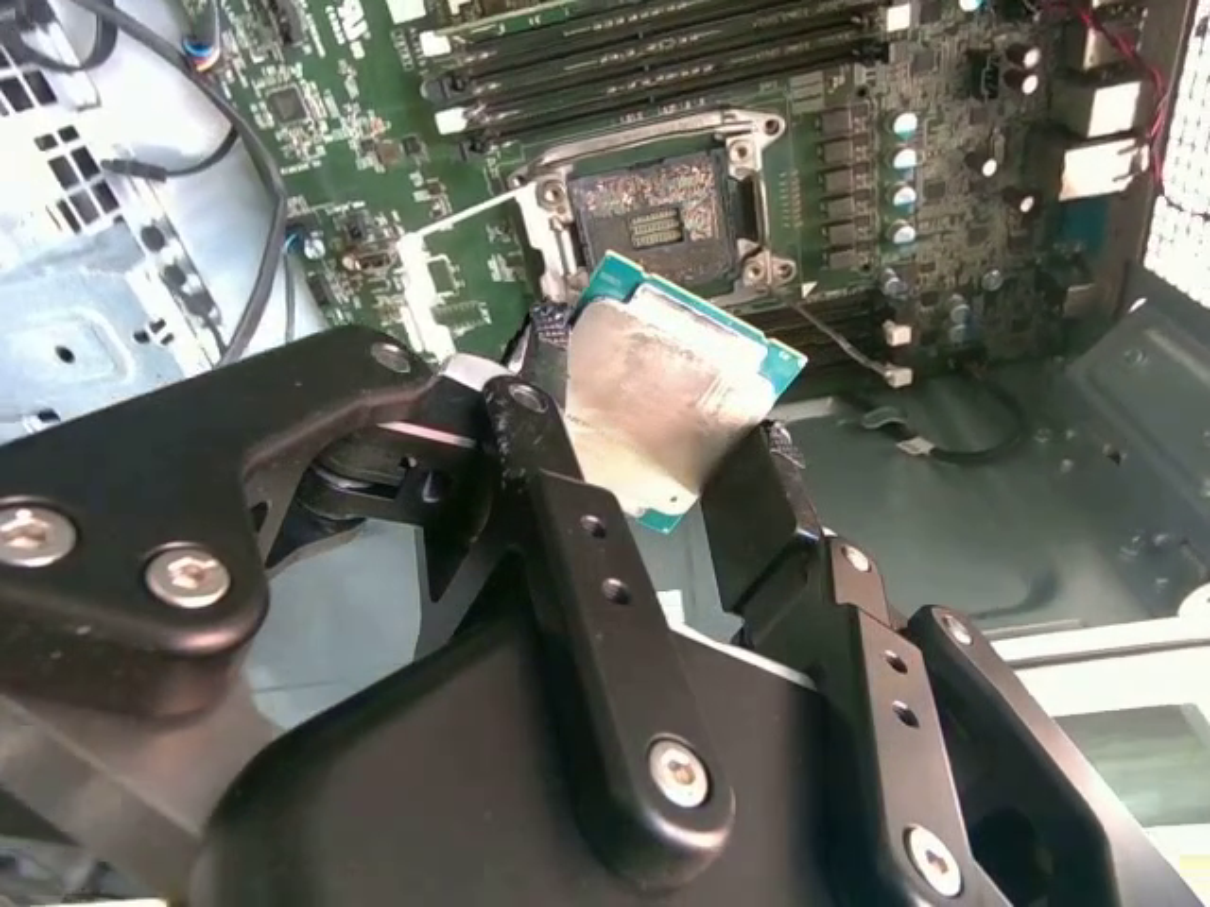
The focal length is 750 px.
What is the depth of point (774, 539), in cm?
12.7
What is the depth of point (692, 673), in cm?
8.3
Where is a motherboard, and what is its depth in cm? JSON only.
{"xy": [863, 165], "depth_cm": 27.4}
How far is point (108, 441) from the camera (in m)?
0.07
